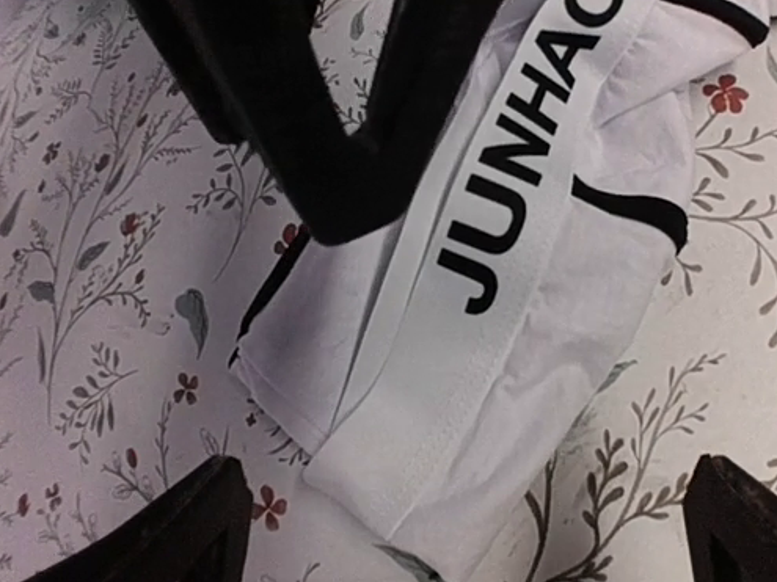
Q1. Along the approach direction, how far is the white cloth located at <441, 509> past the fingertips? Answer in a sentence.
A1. The along-axis distance from the fingertips to the white cloth located at <441, 509> works out to 2cm.

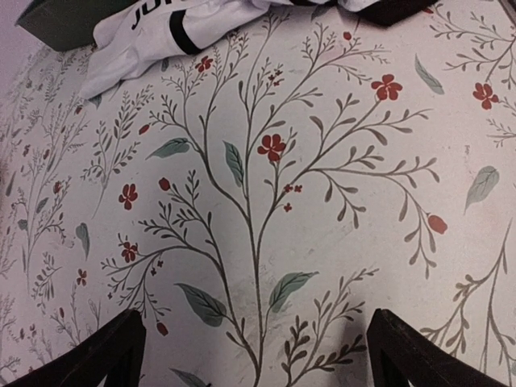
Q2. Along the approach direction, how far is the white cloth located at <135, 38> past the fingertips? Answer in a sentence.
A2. The along-axis distance from the fingertips to the white cloth located at <135, 38> works out to 15cm.

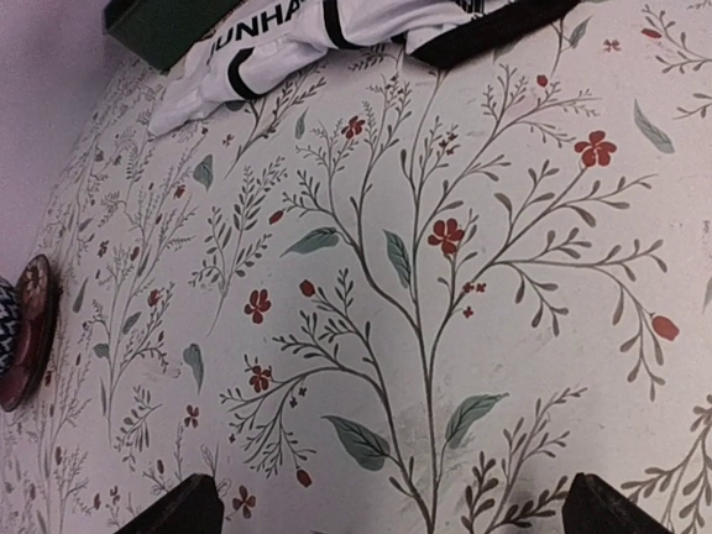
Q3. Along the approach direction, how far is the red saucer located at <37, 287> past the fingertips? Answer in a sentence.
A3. The along-axis distance from the fingertips to the red saucer located at <37, 287> works out to 23cm.

